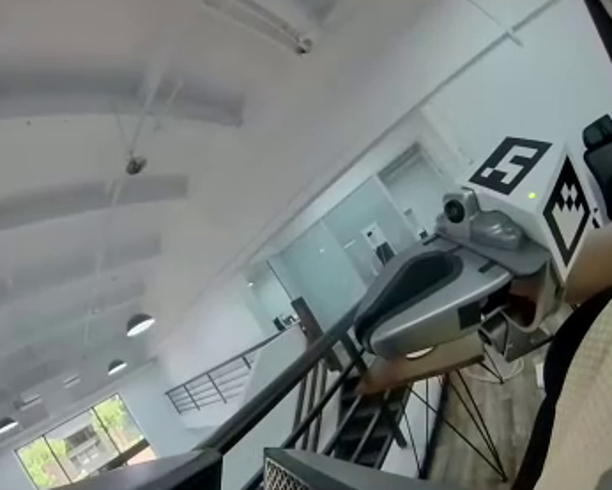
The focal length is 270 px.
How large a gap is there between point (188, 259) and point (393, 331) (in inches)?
201.03

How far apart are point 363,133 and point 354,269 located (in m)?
2.685

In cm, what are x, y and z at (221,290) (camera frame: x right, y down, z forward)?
(-158.8, 84.9, 486.2)

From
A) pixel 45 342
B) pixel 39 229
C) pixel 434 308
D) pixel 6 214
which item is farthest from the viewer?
pixel 45 342

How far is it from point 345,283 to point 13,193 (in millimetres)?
5284

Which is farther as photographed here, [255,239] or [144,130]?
[255,239]

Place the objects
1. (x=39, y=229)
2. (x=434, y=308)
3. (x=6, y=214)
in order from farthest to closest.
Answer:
(x=39, y=229) → (x=6, y=214) → (x=434, y=308)

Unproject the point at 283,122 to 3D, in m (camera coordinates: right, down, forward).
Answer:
(-0.228, -1.550, 3.402)

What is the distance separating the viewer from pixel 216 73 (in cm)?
264.5

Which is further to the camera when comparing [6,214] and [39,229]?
[39,229]

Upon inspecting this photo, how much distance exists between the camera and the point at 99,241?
3347mm

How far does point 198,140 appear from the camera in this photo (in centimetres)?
336.8

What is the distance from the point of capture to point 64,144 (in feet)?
6.519

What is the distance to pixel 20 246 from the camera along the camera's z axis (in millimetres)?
2185

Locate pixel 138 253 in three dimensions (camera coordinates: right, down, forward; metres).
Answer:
(-2.951, 0.038, 4.195)

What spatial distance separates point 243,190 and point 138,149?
1555mm

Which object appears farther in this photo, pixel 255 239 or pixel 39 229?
pixel 255 239

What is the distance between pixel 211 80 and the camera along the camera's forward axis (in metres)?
2.686

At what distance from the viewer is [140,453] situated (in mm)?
4597

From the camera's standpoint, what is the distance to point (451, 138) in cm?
379.2

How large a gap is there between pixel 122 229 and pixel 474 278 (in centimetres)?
452.5

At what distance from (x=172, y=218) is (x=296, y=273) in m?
2.746

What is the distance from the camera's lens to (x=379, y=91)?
9.766ft
